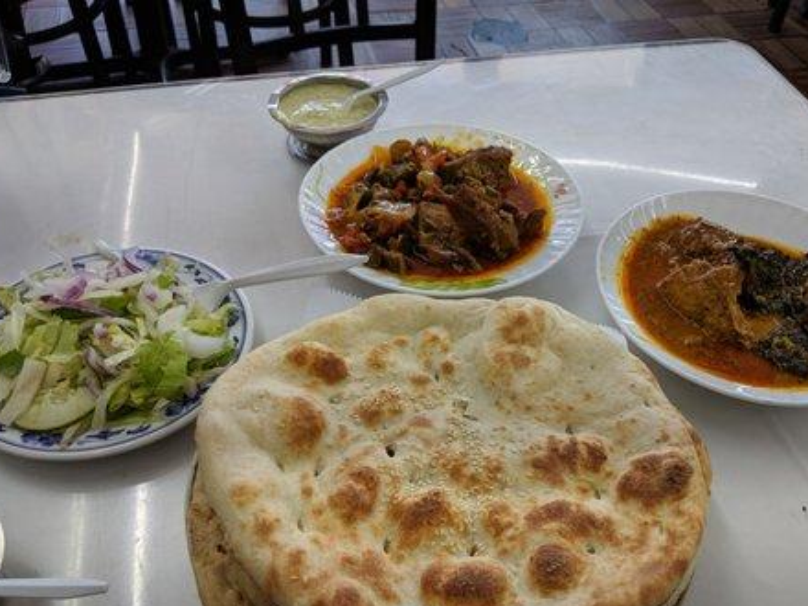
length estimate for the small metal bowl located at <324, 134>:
3.7in
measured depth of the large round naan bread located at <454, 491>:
27.0in
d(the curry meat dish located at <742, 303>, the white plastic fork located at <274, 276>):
13.7in
